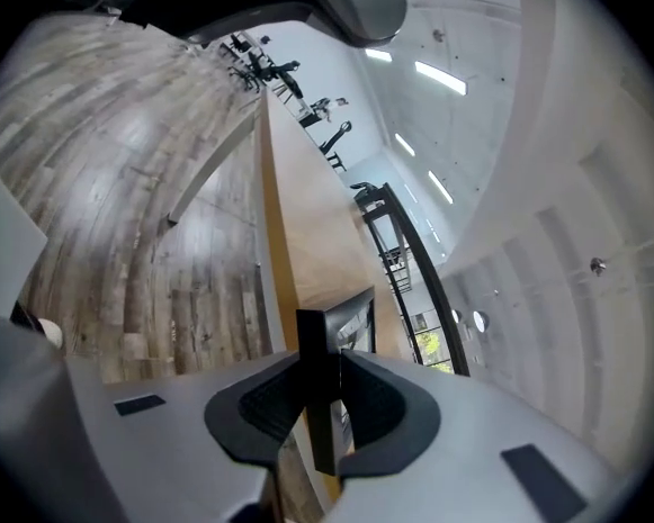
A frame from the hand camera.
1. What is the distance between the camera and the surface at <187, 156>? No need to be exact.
0.89 m.
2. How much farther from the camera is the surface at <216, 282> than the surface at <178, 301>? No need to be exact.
0.23 m.
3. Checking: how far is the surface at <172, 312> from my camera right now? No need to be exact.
0.55 m.
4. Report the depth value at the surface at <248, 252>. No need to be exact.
1.13 m.
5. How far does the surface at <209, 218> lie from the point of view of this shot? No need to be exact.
0.94 m.
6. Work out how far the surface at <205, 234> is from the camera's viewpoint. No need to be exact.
0.87 m.
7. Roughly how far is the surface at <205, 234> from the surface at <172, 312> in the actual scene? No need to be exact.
0.50 m.
